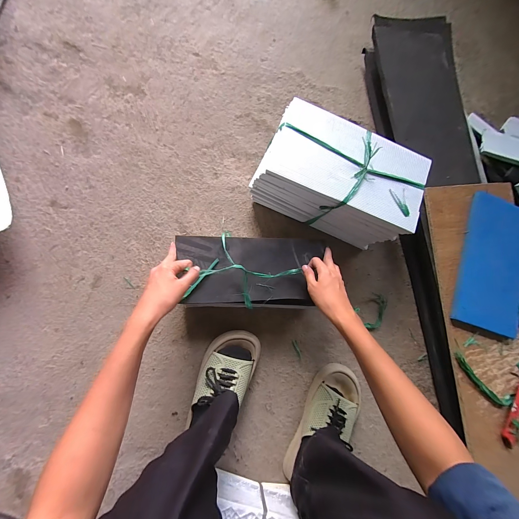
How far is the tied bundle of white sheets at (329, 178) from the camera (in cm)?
49.7
